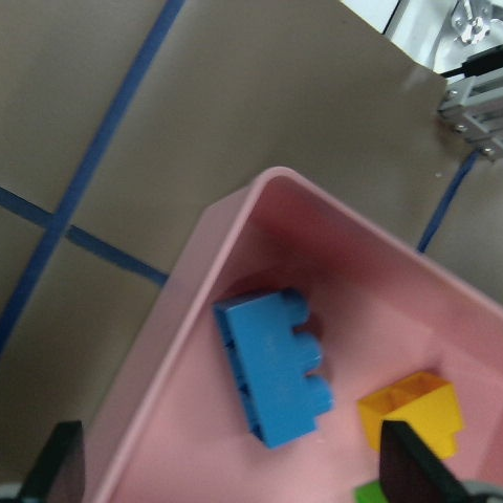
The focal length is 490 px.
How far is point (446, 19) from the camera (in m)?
0.41
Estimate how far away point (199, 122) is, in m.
0.32
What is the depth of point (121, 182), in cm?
31.3
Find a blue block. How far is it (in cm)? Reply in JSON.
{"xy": [271, 358], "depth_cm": 30.6}
